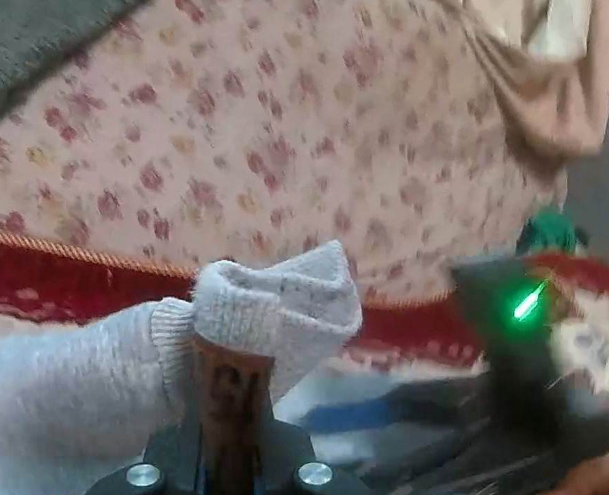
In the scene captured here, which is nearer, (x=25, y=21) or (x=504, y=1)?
(x=25, y=21)

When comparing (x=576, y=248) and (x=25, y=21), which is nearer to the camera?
(x=25, y=21)

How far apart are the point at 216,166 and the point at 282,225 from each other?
0.364ft

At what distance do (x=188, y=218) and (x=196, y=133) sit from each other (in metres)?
0.107

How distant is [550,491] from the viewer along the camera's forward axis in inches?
5.26

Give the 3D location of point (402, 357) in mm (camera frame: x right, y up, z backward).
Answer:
(129, -138, -533)

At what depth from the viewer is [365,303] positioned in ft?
1.987

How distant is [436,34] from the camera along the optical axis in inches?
25.43

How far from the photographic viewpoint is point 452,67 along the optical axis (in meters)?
0.666

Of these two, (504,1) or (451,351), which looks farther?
(504,1)

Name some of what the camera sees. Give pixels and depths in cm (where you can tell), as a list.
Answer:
- grey cardigan (8, 5): 35.4 cm
- pale grey pants (37, 388)
- flowered quilt (266, 103): 54.2 cm

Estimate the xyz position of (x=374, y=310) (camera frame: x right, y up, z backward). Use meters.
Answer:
(0.101, -0.088, -0.602)

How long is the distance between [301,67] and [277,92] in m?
0.054

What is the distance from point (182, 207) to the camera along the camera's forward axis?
1.612ft

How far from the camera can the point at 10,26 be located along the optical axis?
358 millimetres

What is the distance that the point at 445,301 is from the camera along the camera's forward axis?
668mm

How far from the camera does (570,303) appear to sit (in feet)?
1.987

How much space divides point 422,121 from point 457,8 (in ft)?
0.860
